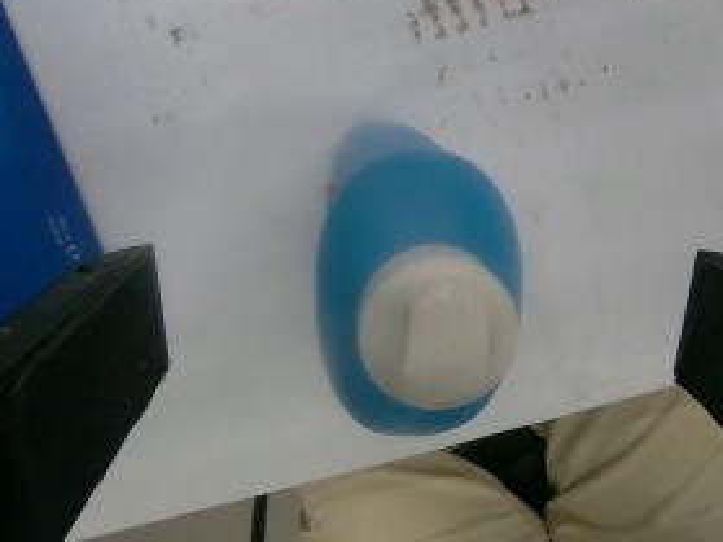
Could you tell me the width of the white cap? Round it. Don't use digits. three centimetres
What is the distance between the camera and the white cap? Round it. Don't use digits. ten centimetres
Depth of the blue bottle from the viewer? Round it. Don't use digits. eleven centimetres
